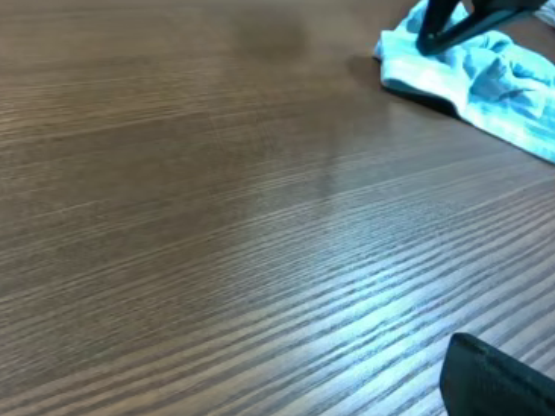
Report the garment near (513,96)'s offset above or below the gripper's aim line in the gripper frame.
4.0 cm down.

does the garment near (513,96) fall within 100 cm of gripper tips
Yes.

